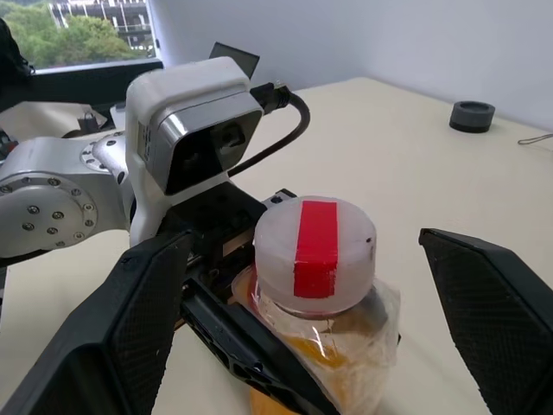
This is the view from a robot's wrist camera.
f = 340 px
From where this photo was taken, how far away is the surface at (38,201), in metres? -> 0.200m
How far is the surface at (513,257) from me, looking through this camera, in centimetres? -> 7.5cm
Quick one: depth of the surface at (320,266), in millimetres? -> 103mm
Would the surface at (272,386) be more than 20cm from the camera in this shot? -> no
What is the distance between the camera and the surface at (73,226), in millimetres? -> 218mm
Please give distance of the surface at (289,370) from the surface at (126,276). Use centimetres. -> 7.1cm
